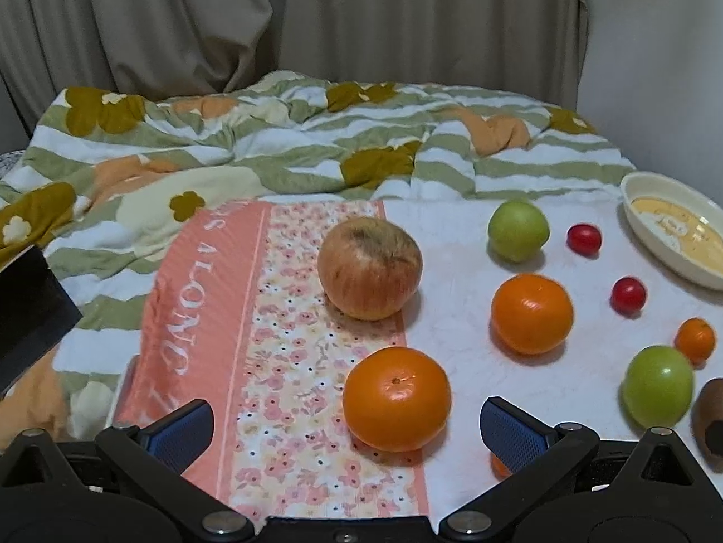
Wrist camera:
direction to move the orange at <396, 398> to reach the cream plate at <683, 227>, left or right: right
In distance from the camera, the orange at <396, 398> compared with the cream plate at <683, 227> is closer.
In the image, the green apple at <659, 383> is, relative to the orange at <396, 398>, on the right.
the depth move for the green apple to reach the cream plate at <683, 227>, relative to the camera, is farther
